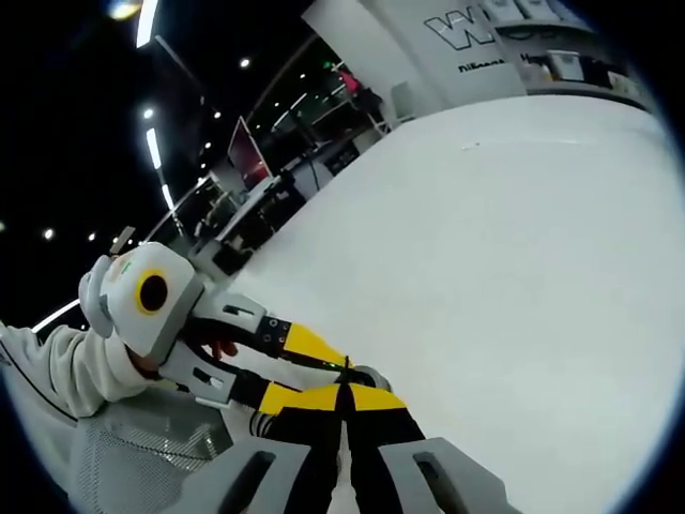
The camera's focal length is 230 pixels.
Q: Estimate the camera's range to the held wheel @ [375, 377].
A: It's roughly 5.2 inches from the lens.
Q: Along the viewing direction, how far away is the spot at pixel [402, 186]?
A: 14.4 inches from the camera.
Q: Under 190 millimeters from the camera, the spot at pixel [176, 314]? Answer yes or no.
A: Yes
